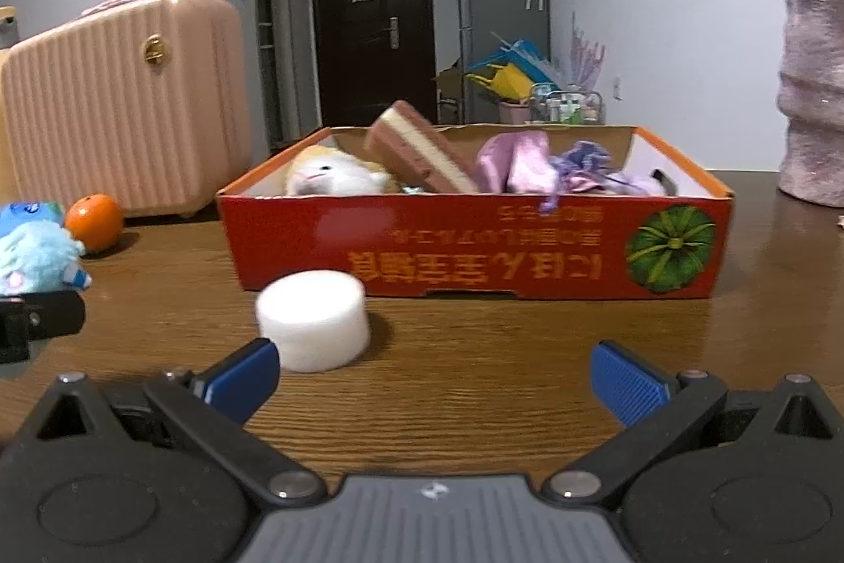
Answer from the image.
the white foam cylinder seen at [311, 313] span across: 6 cm
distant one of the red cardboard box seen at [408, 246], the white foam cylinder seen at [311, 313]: the red cardboard box
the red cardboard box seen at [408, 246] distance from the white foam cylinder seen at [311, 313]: 8 cm
